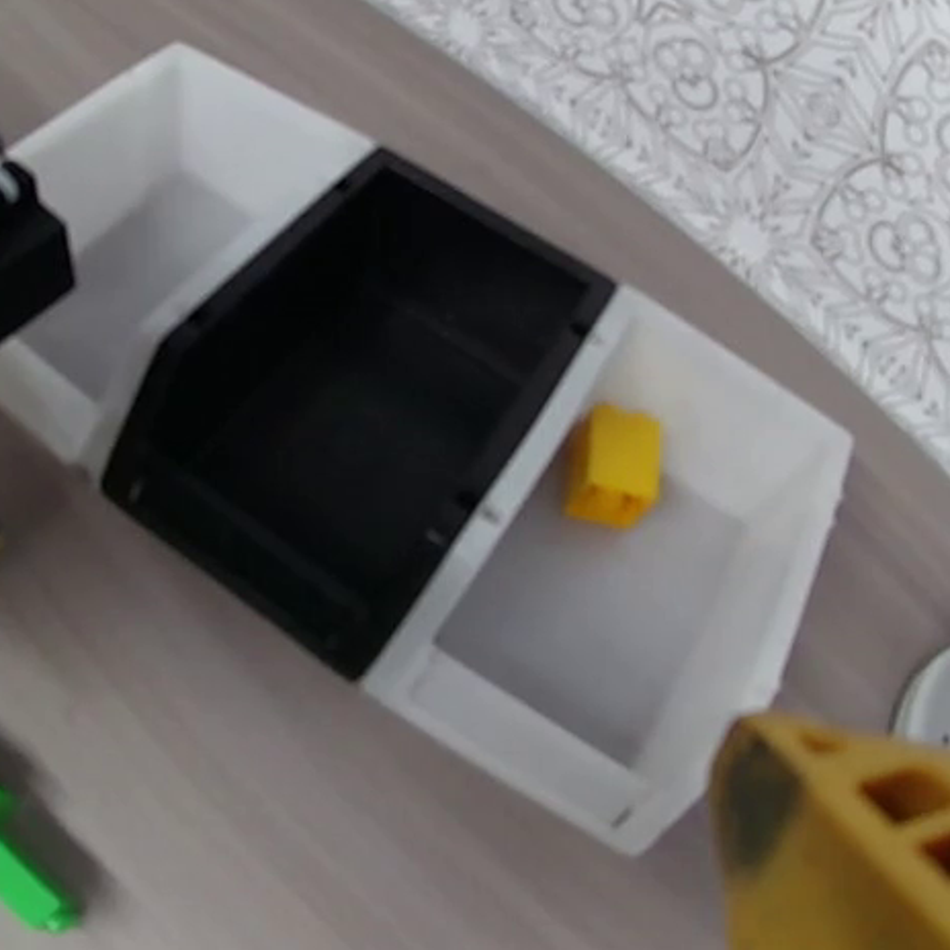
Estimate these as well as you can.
[INFO] the black container @ column 322, row 428 lateral offset from the jaws: 17 mm to the left
[INFO] the yellow lego @ column 617, row 445 lateral offset from the jaws: 106 mm to the right
[INFO] the yellow lego @ column 617, row 445 along-axis distance ahead of gripper: 232 mm
